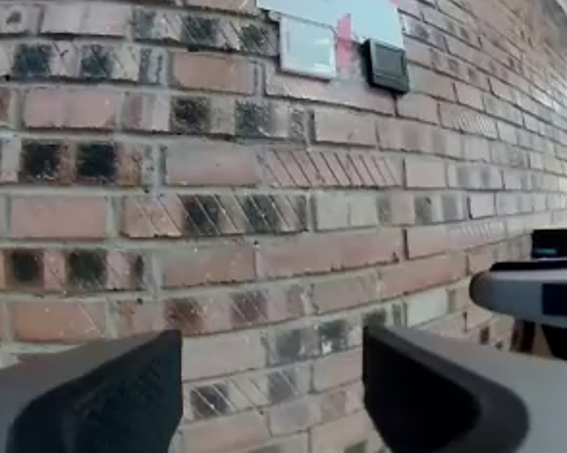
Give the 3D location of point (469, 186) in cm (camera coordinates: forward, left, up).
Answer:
(54.6, -38.6, 7.5)

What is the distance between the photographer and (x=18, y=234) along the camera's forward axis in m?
0.251

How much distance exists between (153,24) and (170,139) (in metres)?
0.157

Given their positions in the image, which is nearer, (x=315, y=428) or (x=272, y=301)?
(x=272, y=301)

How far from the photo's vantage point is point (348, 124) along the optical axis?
1.356ft

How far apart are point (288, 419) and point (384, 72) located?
557 millimetres

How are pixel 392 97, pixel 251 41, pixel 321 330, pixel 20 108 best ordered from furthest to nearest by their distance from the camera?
pixel 392 97 > pixel 321 330 > pixel 251 41 > pixel 20 108

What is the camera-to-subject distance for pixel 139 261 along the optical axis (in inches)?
12.12

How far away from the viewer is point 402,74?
445 millimetres

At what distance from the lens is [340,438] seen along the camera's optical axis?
0.432 metres

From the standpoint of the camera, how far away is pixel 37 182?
0.842ft

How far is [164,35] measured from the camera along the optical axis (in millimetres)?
300

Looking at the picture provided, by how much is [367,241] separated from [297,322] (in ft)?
0.511

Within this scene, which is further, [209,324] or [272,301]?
[272,301]

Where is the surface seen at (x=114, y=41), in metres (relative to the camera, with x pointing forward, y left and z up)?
(0.277, 0.205, 0.219)

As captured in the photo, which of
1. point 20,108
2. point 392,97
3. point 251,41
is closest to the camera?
point 20,108

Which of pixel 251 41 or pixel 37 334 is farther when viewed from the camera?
pixel 251 41

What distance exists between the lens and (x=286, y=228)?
37.6 centimetres

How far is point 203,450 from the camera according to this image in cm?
34.2

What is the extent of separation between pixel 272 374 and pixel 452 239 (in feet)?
1.319

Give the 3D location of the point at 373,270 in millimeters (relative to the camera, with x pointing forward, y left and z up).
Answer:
(442, -137, -69)

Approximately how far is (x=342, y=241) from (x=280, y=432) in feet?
0.958

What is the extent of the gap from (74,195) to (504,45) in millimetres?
1102
